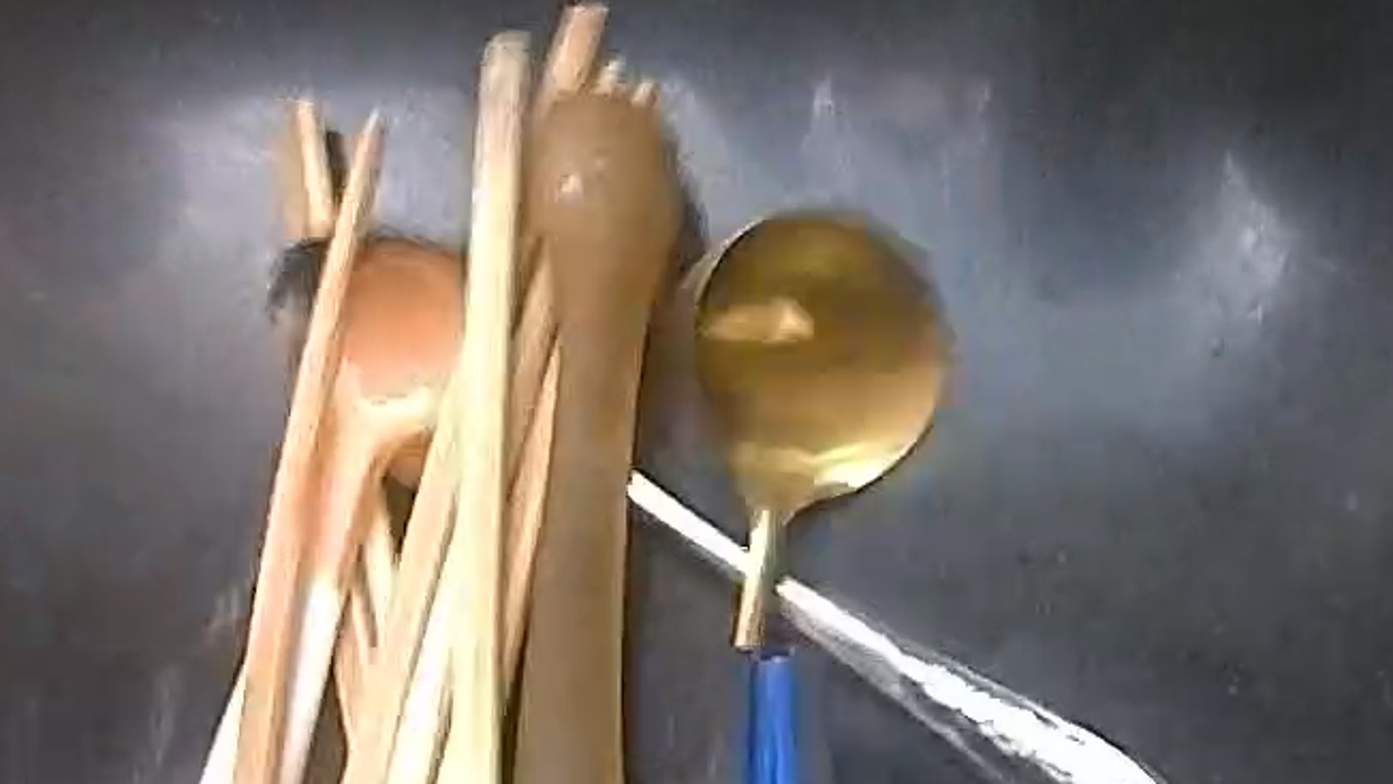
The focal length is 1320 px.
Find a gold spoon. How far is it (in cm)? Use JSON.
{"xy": [823, 342], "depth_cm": 20.2}
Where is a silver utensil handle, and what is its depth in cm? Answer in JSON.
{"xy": [979, 706], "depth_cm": 18.3}
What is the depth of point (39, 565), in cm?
21.4
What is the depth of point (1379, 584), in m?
0.179
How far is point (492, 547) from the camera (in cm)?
18.5
